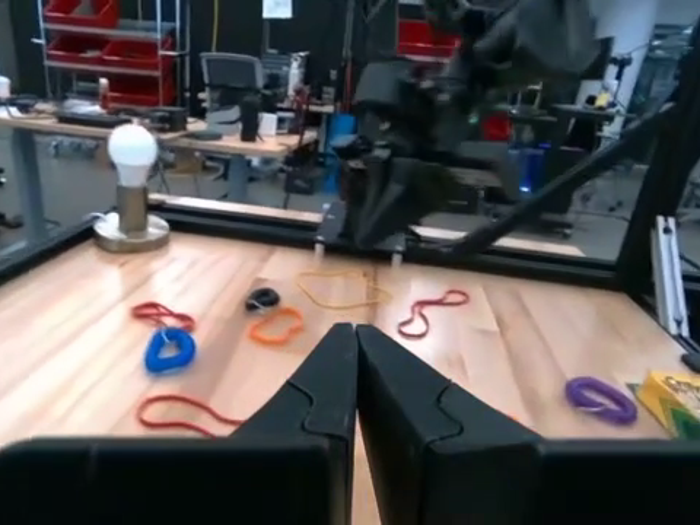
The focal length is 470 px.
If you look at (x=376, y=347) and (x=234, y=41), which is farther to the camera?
(x=234, y=41)

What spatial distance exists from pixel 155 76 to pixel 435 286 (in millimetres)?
4303

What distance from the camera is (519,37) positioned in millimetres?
327

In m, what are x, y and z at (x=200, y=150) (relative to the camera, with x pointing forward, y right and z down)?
(1.817, -0.589, -0.439)

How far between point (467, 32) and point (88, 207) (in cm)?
323.6

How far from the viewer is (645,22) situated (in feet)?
12.737

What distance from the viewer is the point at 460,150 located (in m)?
0.366

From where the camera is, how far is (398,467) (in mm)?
71

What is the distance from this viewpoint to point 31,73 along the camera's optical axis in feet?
13.829

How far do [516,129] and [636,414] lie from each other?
12.602 ft

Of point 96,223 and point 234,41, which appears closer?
point 96,223

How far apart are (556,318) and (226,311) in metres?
0.371

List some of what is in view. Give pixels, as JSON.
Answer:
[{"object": "black band", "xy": [263, 299]}]

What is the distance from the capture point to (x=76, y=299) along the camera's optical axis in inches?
18.32

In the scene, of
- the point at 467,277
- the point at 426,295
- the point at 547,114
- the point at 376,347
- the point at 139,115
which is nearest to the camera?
the point at 376,347

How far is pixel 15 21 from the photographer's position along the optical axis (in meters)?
4.064

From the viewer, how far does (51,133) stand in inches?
74.34

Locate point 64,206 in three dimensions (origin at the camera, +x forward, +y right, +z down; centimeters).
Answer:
(301.5, -191.4, -37.8)
